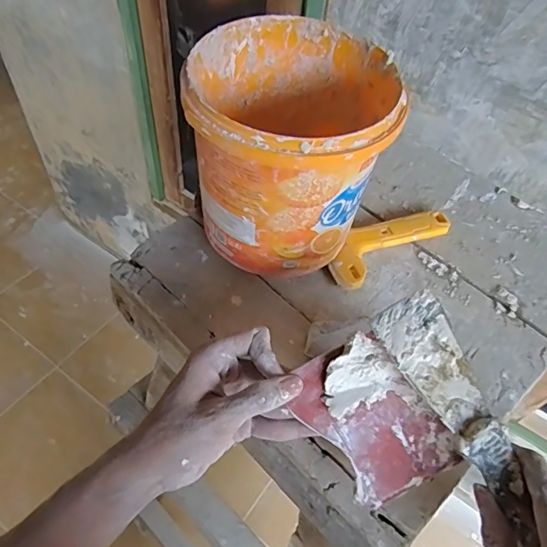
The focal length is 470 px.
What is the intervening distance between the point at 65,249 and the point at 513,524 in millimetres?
1777

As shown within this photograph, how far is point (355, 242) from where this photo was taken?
0.465 meters

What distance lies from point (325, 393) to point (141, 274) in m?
0.221

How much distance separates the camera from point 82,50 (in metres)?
1.112

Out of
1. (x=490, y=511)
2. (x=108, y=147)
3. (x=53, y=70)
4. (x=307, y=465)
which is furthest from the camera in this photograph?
(x=108, y=147)

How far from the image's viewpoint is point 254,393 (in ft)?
0.939

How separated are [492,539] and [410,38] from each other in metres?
0.638

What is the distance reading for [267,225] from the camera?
1.223 feet

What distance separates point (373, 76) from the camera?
381 millimetres

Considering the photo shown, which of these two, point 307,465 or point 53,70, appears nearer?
point 307,465

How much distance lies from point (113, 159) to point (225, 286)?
43.26 inches

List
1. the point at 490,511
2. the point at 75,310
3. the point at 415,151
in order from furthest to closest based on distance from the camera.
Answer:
1. the point at 75,310
2. the point at 415,151
3. the point at 490,511

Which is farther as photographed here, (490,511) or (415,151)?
(415,151)

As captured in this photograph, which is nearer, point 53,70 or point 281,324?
point 281,324

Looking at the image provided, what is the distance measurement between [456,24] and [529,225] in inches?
12.12

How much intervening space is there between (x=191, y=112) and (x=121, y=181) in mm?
1189

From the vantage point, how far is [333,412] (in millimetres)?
301

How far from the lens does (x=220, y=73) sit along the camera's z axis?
0.397 m

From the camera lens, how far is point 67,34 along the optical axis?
1.106 meters

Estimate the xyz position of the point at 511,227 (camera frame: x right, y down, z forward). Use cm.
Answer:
(25.6, -5.0, 50.4)

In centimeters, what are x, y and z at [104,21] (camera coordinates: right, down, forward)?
(-37.1, -55.3, 102.6)

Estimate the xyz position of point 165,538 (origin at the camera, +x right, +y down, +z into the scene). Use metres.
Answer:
(-0.199, 0.490, 0.862)

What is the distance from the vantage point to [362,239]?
18.45 inches
